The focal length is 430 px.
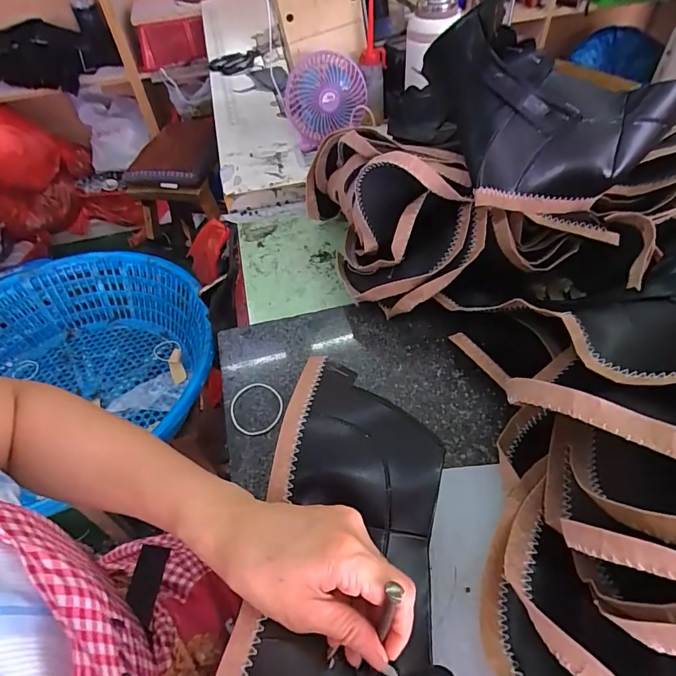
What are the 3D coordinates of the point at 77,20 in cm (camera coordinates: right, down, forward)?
(-75.6, -91.9, 125.4)

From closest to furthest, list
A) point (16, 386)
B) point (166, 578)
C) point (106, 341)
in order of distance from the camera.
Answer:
point (16, 386) → point (166, 578) → point (106, 341)

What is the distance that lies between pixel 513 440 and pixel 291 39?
0.638 m

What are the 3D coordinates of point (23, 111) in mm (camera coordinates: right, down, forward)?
(-1047, -755, 1442)

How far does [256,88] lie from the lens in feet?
2.776

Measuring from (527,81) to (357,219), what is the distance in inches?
8.07

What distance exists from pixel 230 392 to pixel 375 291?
180 millimetres

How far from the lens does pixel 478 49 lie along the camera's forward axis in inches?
15.06

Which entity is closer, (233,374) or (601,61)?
(233,374)

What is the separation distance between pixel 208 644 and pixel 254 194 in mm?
560

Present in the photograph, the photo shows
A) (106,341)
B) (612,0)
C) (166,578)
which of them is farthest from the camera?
(612,0)

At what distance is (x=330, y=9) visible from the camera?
619 mm

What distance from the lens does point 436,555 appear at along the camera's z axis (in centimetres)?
30.7

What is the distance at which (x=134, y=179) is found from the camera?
1.157 metres

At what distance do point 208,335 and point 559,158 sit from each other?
0.548m

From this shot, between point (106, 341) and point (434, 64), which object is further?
point (106, 341)

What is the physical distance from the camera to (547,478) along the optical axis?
312 millimetres

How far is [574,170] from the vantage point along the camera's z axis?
41.6cm

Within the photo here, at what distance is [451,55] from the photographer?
0.445 meters

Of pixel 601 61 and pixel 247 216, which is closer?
pixel 247 216

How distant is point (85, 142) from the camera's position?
59.25 inches

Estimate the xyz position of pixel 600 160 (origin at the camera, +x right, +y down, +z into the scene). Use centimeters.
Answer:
(24.3, -16.5, 40.1)

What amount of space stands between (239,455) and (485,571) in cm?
21.9
